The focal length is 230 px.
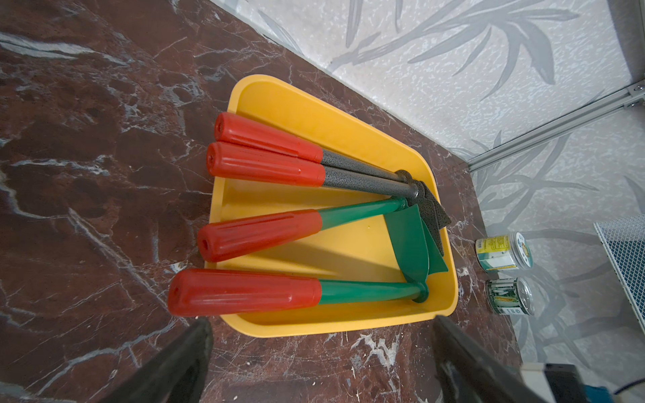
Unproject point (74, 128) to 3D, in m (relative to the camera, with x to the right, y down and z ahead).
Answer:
(-0.220, -0.060, 0.201)

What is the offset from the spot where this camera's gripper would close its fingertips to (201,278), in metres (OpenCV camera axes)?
(-0.072, -0.007, 0.040)

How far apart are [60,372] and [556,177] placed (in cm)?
96.1

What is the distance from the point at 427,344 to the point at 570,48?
608mm

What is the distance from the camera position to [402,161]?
0.41 meters

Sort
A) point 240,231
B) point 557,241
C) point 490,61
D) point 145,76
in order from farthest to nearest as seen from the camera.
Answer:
point 557,241
point 490,61
point 145,76
point 240,231

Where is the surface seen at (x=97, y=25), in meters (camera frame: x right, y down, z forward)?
(-0.236, -0.173, 0.238)

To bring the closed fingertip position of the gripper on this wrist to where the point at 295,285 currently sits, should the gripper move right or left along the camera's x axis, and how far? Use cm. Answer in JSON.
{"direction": "left", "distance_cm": 2.0}

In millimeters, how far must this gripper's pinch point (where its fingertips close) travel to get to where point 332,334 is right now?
213

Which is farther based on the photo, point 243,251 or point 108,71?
point 108,71

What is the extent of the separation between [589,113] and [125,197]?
0.95 metres

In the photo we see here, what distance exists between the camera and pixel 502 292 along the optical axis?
0.51 metres

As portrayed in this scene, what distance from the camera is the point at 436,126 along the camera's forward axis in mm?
642

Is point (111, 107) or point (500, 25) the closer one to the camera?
point (111, 107)

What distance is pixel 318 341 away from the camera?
26.8 cm

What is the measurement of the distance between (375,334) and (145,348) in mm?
264

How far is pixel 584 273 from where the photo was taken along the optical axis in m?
0.55

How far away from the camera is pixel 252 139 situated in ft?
0.64

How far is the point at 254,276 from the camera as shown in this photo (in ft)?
0.53

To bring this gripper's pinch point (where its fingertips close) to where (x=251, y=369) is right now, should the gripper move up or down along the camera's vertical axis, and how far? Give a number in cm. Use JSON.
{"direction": "down", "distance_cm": 10.4}

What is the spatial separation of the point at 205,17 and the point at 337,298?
0.39 m

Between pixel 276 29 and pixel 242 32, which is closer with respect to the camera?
pixel 242 32

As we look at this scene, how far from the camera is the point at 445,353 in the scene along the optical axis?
84mm

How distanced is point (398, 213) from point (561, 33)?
457mm

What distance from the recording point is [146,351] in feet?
0.60

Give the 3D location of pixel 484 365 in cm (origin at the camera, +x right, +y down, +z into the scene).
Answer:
(4.8, 4.6, 6.7)

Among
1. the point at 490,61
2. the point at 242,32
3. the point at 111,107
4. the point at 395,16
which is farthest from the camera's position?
the point at 490,61
